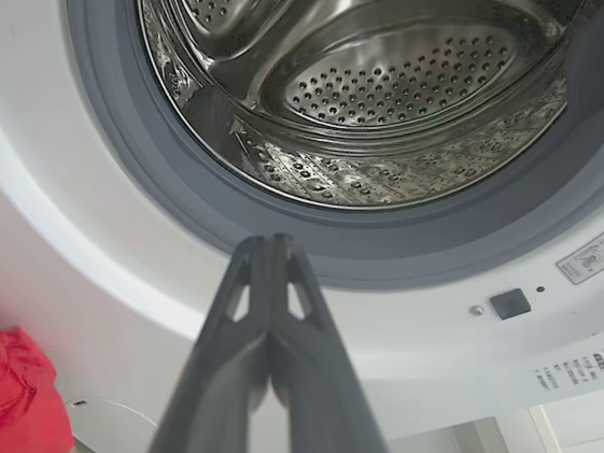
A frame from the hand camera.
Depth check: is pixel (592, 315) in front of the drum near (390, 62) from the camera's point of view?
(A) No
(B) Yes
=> B
